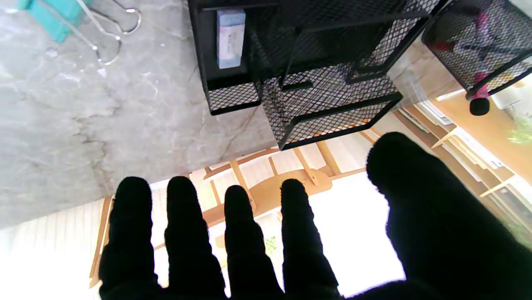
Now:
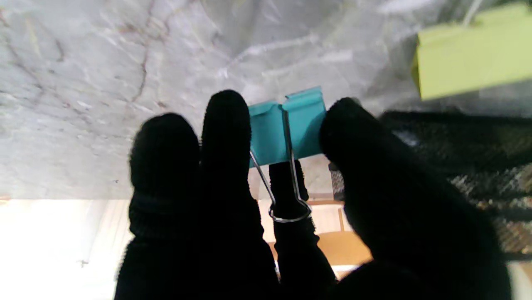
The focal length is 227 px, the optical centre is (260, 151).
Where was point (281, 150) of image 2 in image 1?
moved
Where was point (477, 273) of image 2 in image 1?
on the gripper
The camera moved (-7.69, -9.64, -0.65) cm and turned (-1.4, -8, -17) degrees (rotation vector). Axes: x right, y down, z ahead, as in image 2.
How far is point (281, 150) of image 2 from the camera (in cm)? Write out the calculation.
Same point in image 1: it moved, so can't triangulate
Estimated depth ≈ 11.2 cm
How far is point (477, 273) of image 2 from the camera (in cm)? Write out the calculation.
Same point in image 1: it moves with the camera, so can't triangulate
Estimated depth ≈ 5.2 cm
